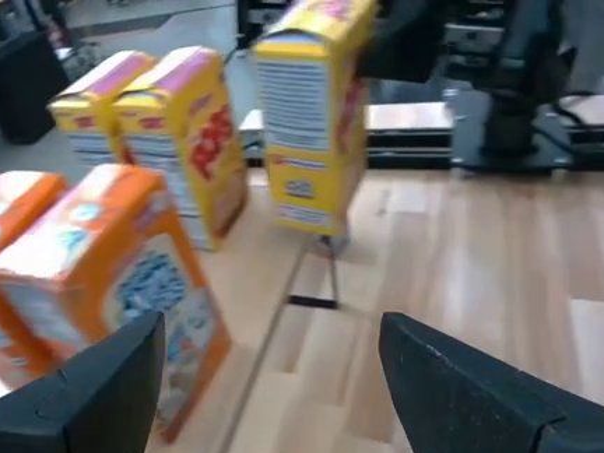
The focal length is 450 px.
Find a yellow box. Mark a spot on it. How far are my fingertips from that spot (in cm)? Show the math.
Where the fingertips would meet: at (279, 335), depth ≈ 11.0 cm
Yellow box: at (174, 111), depth ≈ 26.8 cm
Ahead = object depth - fingertip depth = 26.8 - 11.0 = 15.8 cm
Right of the fingertips ≈ -4.8 cm
Down from the fingertips ≈ -10.5 cm
Total distance = sqrt(ahead^2 + right^2 + down^2) = sqrt(15.8^2 + (-4.8)^2 + (-10.5)^2) = 19.6 cm
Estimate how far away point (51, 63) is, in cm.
330.5
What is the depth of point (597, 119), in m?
0.568
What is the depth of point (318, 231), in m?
0.280
